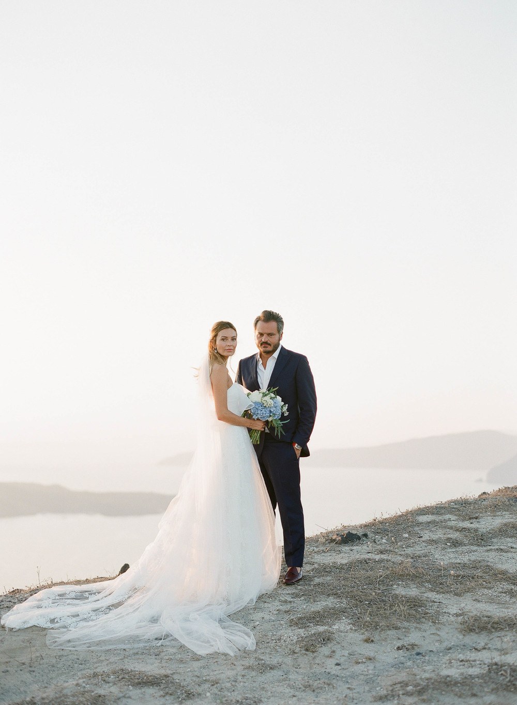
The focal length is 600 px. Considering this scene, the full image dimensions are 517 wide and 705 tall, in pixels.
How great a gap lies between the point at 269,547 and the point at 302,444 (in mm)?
1232

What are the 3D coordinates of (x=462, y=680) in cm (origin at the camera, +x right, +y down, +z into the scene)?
(141, 227, 410)

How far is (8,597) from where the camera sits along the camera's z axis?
6.70 meters

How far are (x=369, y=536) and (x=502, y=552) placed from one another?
6.26 ft

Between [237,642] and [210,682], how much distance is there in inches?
29.0

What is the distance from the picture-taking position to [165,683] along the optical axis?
4.42m

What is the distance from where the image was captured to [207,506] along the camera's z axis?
6.50 m

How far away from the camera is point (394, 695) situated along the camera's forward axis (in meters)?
4.07

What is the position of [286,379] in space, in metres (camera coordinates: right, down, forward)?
(0.32, 0.31, 6.80)

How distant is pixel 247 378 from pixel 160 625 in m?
2.81

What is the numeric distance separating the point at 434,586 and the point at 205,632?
8.51 ft

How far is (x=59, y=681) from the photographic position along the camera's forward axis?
14.8 ft

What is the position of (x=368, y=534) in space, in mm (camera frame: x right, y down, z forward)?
(1655, 2737, 8930)

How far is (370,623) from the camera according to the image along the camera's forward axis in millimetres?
5414

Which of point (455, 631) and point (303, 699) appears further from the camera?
point (455, 631)

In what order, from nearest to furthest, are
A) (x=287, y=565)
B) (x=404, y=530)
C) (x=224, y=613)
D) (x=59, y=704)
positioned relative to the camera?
(x=59, y=704)
(x=224, y=613)
(x=287, y=565)
(x=404, y=530)

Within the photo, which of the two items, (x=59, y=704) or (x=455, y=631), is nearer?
(x=59, y=704)

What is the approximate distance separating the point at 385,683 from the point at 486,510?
643cm

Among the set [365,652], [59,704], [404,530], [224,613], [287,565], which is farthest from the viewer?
[404,530]

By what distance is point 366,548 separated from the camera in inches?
323

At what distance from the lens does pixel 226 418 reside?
258 inches

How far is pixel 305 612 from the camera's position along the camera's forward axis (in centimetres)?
580

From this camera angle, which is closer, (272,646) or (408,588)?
(272,646)
